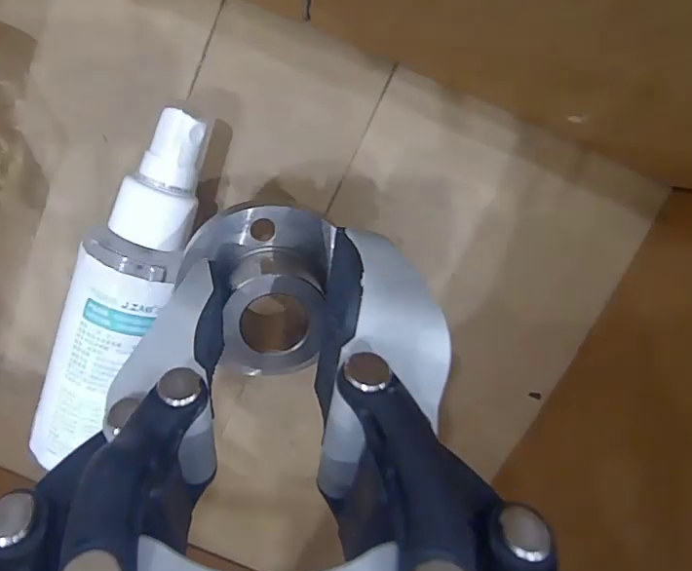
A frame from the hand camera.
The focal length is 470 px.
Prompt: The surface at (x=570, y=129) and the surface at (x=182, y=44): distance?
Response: 0.127 metres

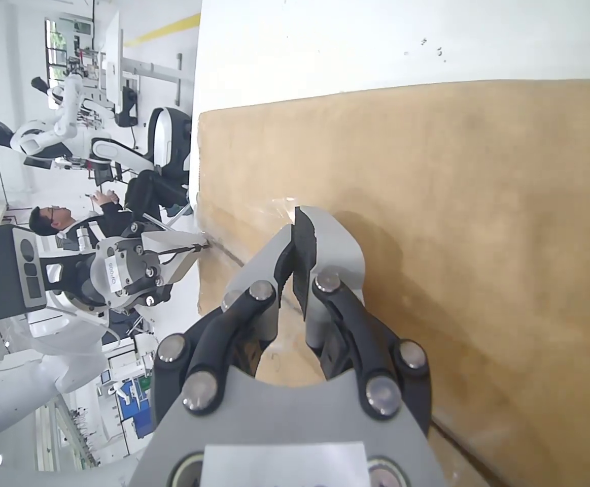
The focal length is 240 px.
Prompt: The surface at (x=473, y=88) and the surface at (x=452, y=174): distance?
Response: 0.024 metres

